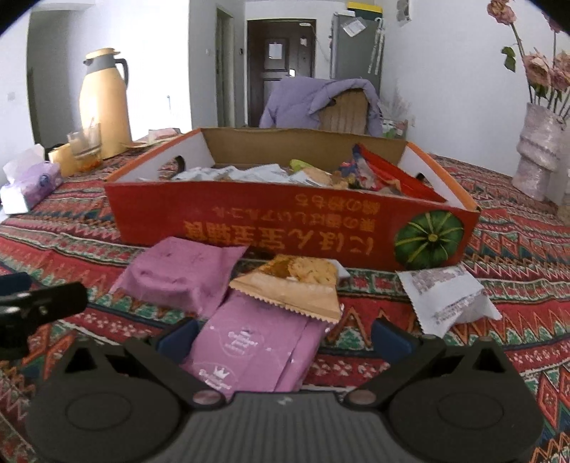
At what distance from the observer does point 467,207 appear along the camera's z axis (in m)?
0.176

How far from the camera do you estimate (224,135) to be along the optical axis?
1.225 ft

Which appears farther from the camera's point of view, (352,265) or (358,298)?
(352,265)

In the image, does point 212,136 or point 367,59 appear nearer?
point 212,136

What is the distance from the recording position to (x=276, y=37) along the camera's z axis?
3.326m

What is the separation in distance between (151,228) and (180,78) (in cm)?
275.5

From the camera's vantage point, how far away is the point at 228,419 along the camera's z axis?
0.048m

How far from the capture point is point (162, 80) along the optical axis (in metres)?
2.079

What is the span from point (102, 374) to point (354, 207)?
17.0cm

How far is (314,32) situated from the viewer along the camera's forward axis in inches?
126.30

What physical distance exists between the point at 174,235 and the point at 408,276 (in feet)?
0.635

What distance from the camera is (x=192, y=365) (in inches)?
4.33

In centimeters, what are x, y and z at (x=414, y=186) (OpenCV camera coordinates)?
(11.4, -6.3, 21.0)

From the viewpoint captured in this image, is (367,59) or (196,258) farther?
(367,59)

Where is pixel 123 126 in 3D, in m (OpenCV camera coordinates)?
(-0.422, -0.339, 0.532)

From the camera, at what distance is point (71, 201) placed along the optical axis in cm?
33.5

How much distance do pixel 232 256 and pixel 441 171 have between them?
22.7 centimetres
